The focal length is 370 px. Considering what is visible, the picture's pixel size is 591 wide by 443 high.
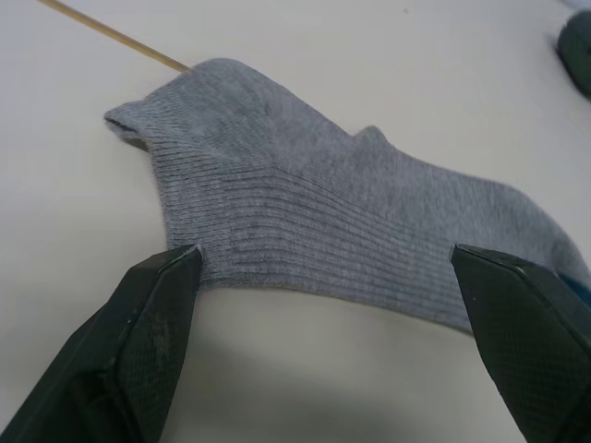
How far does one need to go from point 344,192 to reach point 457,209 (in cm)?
5.3

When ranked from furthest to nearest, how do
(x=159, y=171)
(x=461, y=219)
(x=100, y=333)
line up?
1. (x=461, y=219)
2. (x=159, y=171)
3. (x=100, y=333)

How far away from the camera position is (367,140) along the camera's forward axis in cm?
13.9

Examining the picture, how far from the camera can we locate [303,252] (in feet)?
0.372

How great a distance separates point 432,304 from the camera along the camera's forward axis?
0.401 feet

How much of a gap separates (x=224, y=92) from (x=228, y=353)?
85mm

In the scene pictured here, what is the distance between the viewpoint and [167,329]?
73mm

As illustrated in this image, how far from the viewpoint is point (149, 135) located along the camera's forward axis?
0.101 metres

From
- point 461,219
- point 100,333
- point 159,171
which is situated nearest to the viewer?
point 100,333

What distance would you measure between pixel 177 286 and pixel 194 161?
1.56 inches

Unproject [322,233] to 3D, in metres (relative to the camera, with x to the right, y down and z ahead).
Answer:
(0.009, 0.004, 0.117)

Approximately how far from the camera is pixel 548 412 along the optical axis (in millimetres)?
63

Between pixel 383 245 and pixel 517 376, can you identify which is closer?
pixel 517 376

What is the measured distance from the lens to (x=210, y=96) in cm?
12.2

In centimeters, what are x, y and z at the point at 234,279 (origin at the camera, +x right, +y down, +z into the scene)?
(-1.8, 1.7, 10.6)

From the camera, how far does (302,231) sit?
115 mm

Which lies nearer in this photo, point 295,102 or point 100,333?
point 100,333

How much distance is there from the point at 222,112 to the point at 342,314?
8.0 cm

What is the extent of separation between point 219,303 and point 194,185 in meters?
0.036

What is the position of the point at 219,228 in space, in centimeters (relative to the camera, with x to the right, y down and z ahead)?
(-2.2, 0.2, 10.3)

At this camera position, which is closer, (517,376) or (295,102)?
(517,376)

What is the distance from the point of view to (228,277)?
104 millimetres

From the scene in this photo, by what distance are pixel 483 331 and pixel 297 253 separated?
0.054 m
